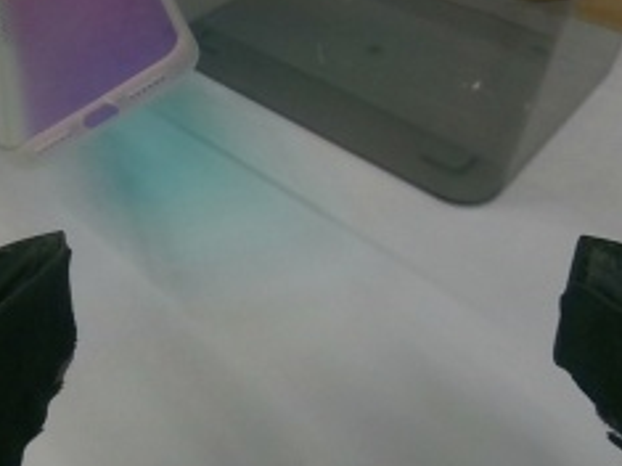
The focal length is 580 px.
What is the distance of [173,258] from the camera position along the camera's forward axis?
0.243 m

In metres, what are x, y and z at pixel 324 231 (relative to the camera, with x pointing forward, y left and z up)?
(0.255, -0.005, 0.001)

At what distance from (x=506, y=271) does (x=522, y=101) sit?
68 millimetres

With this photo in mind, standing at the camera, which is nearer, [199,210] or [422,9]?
[422,9]

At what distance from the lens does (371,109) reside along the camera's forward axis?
0.259 m

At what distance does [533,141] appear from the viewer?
0.865 feet

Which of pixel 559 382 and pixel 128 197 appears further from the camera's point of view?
pixel 128 197

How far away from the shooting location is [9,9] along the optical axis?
0.772 ft

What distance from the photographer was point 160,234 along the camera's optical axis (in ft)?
0.823

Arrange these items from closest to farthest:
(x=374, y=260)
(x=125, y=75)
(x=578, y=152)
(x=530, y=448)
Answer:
(x=125, y=75) → (x=530, y=448) → (x=374, y=260) → (x=578, y=152)

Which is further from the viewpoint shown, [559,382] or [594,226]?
[594,226]

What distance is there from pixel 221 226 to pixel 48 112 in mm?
95

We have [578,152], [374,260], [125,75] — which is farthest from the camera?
[578,152]

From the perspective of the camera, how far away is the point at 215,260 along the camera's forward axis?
0.242m

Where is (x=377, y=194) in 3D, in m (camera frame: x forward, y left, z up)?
(0.270, -0.030, 0.018)

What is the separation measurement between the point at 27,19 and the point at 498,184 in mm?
209

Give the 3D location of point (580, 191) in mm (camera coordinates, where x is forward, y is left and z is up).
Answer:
(274, -122, 19)

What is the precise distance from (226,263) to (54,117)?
0.094 meters

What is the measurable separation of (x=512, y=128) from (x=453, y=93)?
27 mm

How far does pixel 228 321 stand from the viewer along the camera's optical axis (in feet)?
0.731

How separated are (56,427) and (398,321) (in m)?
0.130

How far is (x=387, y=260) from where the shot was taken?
0.245 m

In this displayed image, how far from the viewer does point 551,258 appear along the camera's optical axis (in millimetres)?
248
